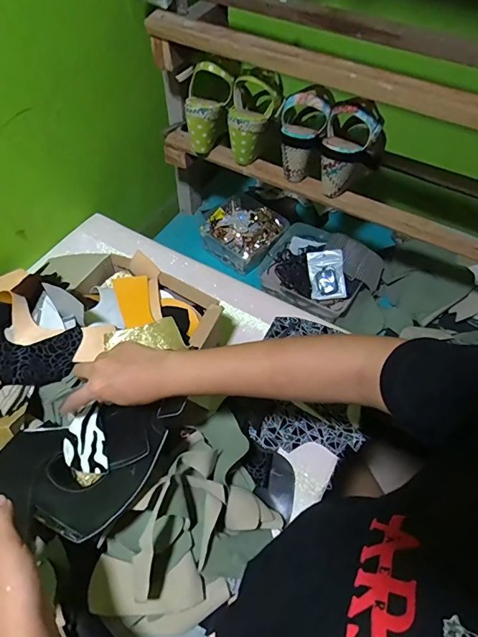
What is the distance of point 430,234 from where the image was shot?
0.66m

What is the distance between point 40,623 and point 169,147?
74.3 cm

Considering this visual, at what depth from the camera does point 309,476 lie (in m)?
0.56

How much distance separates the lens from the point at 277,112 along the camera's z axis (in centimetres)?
66.7

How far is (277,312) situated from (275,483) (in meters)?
0.27

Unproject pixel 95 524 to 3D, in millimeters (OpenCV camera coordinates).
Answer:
(-139, 198, 400)

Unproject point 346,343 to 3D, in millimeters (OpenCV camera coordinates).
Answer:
(99, 23, 384)

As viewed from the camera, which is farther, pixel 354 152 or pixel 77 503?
pixel 354 152

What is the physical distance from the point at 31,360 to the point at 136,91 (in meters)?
0.52

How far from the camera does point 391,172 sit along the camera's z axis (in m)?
0.81

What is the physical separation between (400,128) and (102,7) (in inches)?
20.31

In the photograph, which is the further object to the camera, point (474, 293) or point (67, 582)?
point (474, 293)

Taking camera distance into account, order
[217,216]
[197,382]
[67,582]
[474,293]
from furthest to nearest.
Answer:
[217,216]
[474,293]
[67,582]
[197,382]

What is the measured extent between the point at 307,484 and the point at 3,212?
23.50 inches

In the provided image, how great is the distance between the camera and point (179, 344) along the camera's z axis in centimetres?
50.6

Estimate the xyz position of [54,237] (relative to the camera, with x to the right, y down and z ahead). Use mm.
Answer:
(-340, -149, 766)

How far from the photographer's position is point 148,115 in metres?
0.81

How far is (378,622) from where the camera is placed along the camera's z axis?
0.19 meters

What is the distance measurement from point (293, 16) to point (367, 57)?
138 millimetres

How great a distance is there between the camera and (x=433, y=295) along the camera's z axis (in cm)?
87.4

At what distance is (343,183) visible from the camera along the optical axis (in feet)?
2.19

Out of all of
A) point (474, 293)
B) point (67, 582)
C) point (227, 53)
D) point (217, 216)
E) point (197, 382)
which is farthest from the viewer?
point (217, 216)

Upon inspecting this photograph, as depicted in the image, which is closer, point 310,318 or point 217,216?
point 310,318
